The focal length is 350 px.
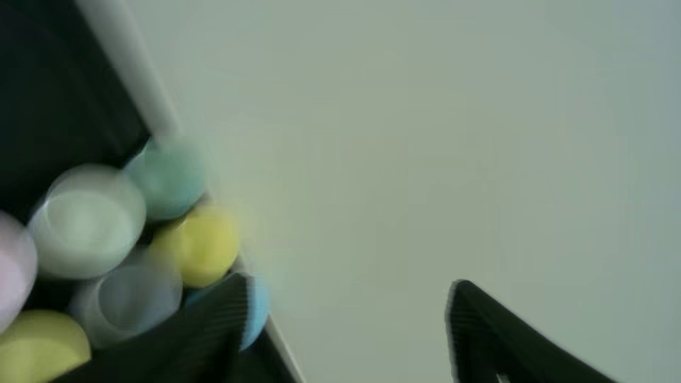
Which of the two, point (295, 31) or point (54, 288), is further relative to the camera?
point (295, 31)

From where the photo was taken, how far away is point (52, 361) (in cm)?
25.7

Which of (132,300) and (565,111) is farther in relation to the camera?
(565,111)

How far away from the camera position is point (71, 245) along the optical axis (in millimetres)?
291

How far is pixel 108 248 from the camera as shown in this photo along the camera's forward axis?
1.017 feet

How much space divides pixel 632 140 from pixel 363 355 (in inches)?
15.37

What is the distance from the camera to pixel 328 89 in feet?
1.28

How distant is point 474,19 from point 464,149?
0.14 m

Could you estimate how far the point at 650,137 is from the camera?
361mm

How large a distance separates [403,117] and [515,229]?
7.11 inches

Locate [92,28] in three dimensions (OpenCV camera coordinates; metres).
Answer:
(-0.286, -0.195, 0.406)

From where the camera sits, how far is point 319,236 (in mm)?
418

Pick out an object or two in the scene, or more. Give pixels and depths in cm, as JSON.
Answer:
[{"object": "cups", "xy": [87, 221], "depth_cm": 30.5}]

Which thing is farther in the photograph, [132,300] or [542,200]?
[542,200]

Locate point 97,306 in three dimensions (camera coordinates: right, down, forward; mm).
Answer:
(-204, 99, 295)

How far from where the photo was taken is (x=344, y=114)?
0.39m

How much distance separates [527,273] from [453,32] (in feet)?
0.93

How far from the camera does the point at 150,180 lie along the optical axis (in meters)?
0.37
